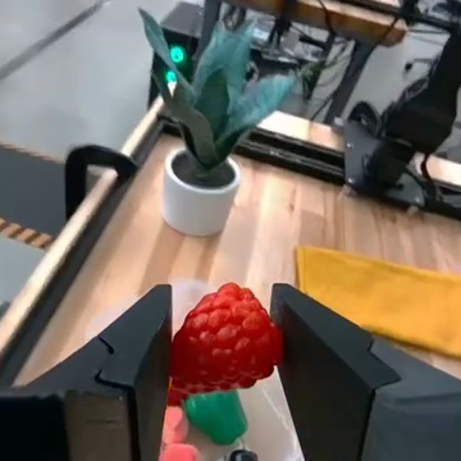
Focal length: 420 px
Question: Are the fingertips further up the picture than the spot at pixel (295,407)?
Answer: yes

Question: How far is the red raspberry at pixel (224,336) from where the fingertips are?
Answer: 18 mm

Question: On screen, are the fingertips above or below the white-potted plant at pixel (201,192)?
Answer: below

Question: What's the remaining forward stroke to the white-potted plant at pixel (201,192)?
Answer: 388 mm

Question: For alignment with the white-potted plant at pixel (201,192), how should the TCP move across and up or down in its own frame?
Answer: right: 1 mm, down: 68 mm

